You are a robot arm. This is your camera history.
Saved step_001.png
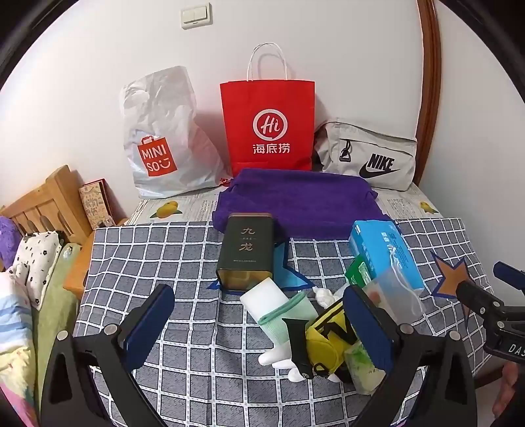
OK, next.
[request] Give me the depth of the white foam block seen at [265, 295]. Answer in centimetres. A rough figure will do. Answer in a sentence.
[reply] In this image, the depth of the white foam block seen at [265, 295] is roughly 25 centimetres.
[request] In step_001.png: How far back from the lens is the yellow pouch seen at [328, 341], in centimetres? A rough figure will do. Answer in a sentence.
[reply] The distance from the camera to the yellow pouch seen at [328, 341] is 18 centimetres.
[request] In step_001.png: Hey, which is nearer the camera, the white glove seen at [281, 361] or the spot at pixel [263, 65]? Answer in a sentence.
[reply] The white glove seen at [281, 361] and the spot at pixel [263, 65] differ in depth, and the closer of them is the white glove seen at [281, 361].
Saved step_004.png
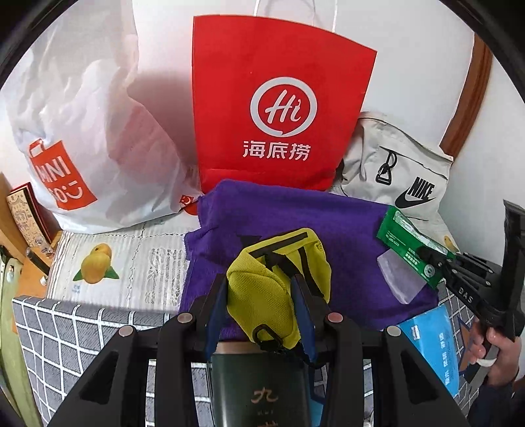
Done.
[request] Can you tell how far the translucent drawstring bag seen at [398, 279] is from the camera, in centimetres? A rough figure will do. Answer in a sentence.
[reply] The range from the camera to the translucent drawstring bag seen at [398, 279] is 25 centimetres.
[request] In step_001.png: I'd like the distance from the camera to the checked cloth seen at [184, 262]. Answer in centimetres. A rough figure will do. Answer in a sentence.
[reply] From the look of it, the checked cloth seen at [184, 262] is 35 centimetres from the camera.
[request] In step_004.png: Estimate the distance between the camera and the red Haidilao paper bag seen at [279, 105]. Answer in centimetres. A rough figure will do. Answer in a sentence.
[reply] The red Haidilao paper bag seen at [279, 105] appears at a camera distance of 21 centimetres.
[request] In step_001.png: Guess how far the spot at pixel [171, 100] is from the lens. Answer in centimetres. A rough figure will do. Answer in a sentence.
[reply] The distance between the camera and the spot at pixel [171, 100] comes out to 34 centimetres.
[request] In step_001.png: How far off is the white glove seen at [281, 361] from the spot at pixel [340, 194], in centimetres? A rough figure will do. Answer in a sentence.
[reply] The distance of the spot at pixel [340, 194] from the white glove seen at [281, 361] is about 41 centimetres.
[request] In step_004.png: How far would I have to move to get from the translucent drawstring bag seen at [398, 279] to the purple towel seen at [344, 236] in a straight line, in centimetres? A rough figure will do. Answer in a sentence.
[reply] Between the translucent drawstring bag seen at [398, 279] and the purple towel seen at [344, 236], the distance is 11 centimetres.
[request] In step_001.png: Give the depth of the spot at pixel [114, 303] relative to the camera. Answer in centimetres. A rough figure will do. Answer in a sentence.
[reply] The depth of the spot at pixel [114, 303] is 27 centimetres.
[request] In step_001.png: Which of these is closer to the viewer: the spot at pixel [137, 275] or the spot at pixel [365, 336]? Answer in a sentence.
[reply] Depth-wise, of the spot at pixel [137, 275] and the spot at pixel [365, 336], the nearer is the spot at pixel [365, 336].
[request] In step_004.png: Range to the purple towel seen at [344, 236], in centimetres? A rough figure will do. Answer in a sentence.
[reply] Measured from the camera, the purple towel seen at [344, 236] is 30 centimetres away.
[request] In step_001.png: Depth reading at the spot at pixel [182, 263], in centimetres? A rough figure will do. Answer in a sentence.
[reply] The spot at pixel [182, 263] is at a depth of 35 centimetres.
